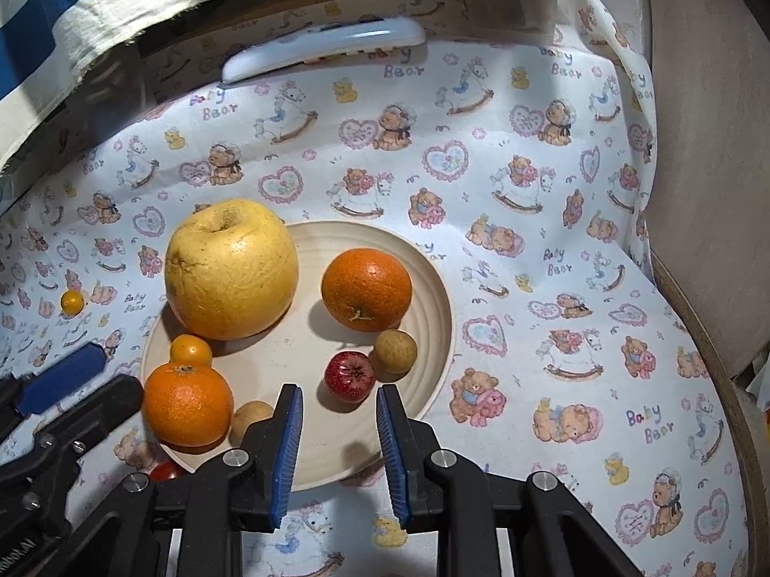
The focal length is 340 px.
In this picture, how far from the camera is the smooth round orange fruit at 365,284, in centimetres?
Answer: 17.2 centimetres
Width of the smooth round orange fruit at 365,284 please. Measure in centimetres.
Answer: 4.8 centimetres
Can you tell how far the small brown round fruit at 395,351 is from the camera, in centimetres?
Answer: 16.9 centimetres
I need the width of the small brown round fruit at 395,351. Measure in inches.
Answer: 0.9 inches
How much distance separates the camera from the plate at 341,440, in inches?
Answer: 6.3 inches
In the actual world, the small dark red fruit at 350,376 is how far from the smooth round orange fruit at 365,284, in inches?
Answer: 1.8 inches
